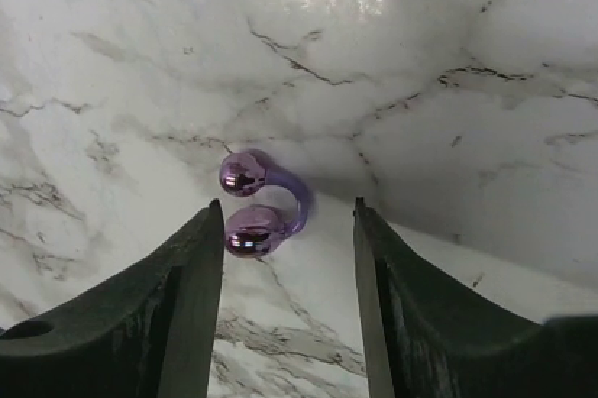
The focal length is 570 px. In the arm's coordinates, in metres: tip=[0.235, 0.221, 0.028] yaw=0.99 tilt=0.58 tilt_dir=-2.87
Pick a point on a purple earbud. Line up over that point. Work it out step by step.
Purple earbud: pixel (257, 229)
Spot straight below the gripper: (314, 189)
Gap right in the image ≈ -0.012 m
Gap up in the image ≈ -0.010 m
Image right, in the arm's axes = (cos(yaw), sin(yaw)) = (cos(0.99), sin(0.99)) = (0.549, 0.836)
Image up, in the arm's axes = (-sin(yaw), cos(yaw)) = (-0.836, 0.549)
Move = gap right × image right + gap up × image up = -0.012 × (0.549, 0.836) + (-0.010) × (-0.836, 0.549) = (0.002, -0.016) m
New position = tip + move = (0.235, 0.221) + (0.002, -0.016) = (0.237, 0.205) m
Length of the move = √(0.002² + (-0.016)²) = 0.016 m
Already lined up (within 0.02 m)? 0.016 < 0.02, so yes
